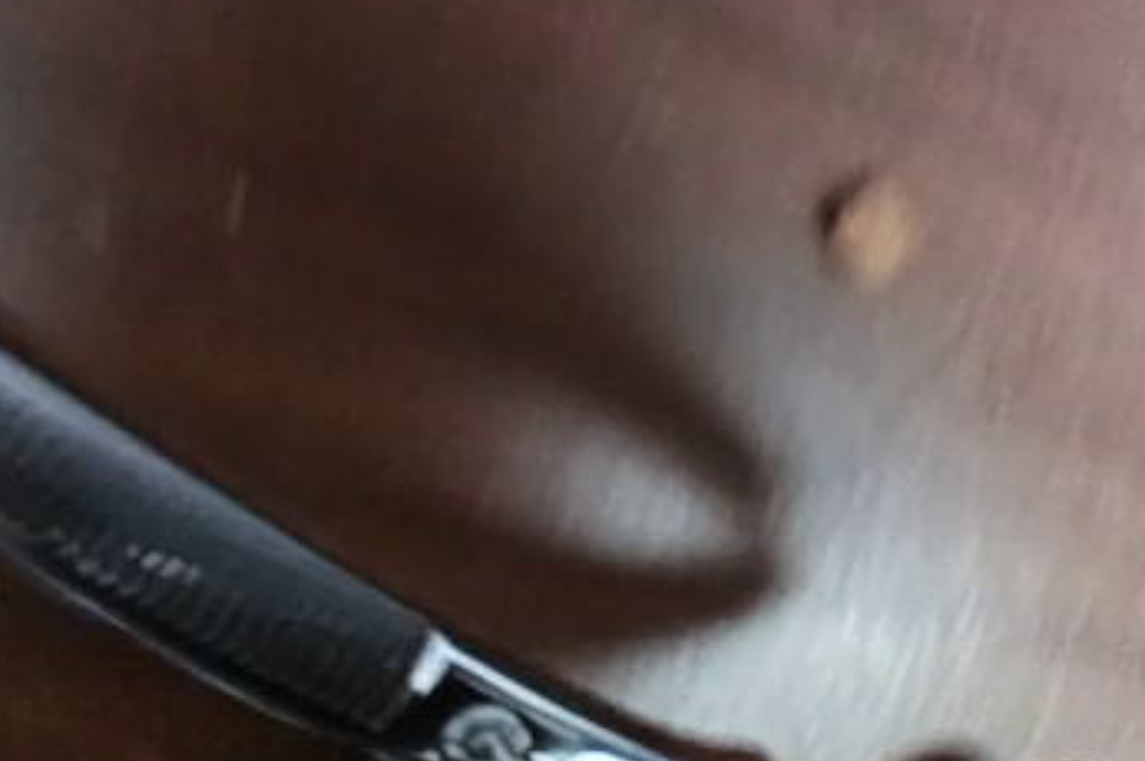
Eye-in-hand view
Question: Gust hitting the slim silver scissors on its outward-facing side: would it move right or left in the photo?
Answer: right

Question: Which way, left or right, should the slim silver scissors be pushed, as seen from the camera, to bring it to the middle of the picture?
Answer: right

